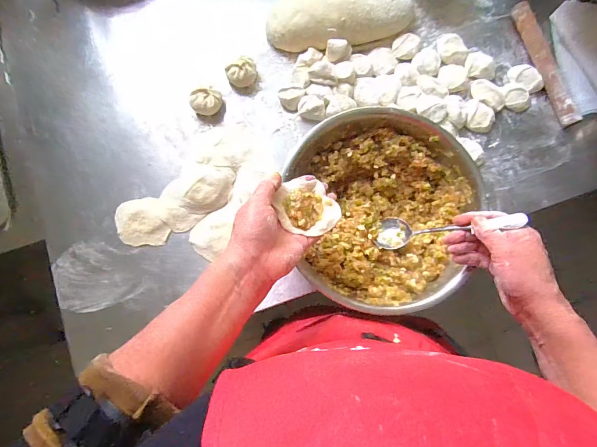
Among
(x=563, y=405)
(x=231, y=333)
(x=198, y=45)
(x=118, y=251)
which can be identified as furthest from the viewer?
(x=198, y=45)

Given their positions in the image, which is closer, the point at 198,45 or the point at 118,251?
the point at 118,251

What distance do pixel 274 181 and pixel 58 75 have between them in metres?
0.436

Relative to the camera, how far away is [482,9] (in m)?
0.552

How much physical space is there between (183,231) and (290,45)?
32.8 centimetres

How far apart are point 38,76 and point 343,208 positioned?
51.6cm

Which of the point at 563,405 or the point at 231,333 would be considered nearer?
the point at 563,405

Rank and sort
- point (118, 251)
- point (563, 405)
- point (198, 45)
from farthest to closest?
point (198, 45) > point (118, 251) > point (563, 405)

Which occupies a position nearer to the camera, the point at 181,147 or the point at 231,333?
the point at 231,333

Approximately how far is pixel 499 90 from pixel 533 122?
0.245ft

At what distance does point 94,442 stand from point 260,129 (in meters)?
0.413

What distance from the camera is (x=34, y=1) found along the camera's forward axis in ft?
1.807

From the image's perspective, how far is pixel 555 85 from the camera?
506mm

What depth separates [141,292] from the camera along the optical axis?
476 millimetres

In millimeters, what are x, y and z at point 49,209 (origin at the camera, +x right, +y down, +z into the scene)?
(-358, -21, 507)

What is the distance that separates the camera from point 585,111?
522 mm

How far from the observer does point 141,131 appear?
52.9 centimetres

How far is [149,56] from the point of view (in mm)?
554

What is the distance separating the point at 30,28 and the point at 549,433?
78.4 cm

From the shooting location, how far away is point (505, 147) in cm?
51.4

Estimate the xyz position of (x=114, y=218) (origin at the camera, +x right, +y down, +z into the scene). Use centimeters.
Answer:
(-26.0, -0.8, 49.6)

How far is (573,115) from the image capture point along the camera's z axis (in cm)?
49.4

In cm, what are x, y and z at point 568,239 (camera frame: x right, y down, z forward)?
(125.3, 7.1, 153.1)
